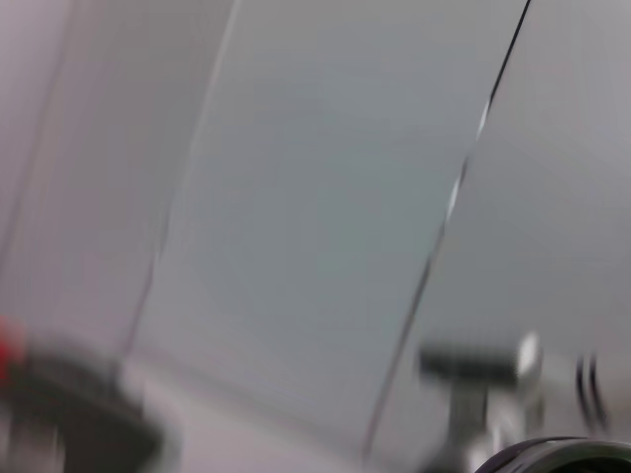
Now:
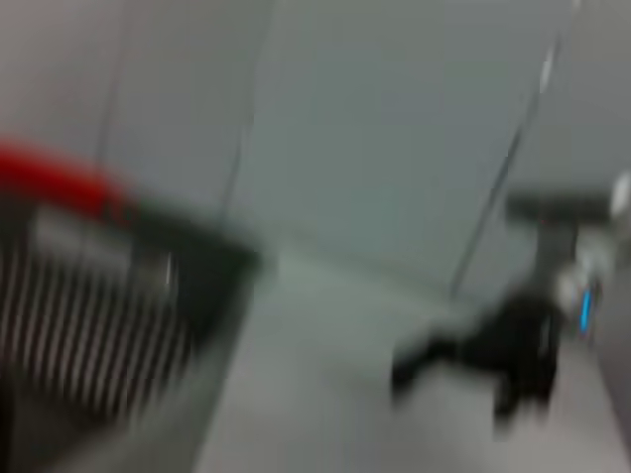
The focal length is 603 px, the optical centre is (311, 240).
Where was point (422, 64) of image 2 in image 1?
[330, 229]
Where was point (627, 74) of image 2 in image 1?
[516, 248]
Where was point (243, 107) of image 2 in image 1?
[151, 262]
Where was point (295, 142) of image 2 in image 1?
[203, 298]
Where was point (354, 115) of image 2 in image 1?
[265, 273]
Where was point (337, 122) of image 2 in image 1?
[248, 279]
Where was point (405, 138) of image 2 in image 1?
[314, 297]
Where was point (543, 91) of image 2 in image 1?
[441, 260]
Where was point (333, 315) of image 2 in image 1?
out of view
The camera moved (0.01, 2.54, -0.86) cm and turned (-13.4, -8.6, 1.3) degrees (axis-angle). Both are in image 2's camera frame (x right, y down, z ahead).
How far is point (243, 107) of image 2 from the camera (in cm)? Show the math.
Match in image 1: (151, 262)
Lens distortion: small
With the camera's turn undone = (151, 262) rotated by (13.4, 8.6, -1.3) degrees = (242, 123)
Shift in y = 123 − 107 = 16 px
Pixels from centre = 123 − 240 = -117 px
Depth = (focal length × move down − pixels from centre × move ahead) ÷ shift = (603 × 2.54 − (-117) × (-0.86)) ÷ 16 = (1531.62 − 100.62) ÷ 16 = 1431 ÷ 16 = 89.4 cm
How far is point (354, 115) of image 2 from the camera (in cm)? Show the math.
Match in image 1: (265, 273)
Lens distortion: small
With the camera's turn undone = (265, 273) rotated by (13.4, 8.6, -1.3) degrees = (355, 131)
Shift in y = 131 − 115 = 16 px
Pixels from centre = 131 − 240 = -109 px
Depth = (focal length × move down − pixels from centre × move ahead) ÷ shift = (603 × 2.54 − (-109) × (-0.86)) ÷ 16 = (1531.62 − 93.74) ÷ 16 = 1437.88 ÷ 16 = 89.9 cm
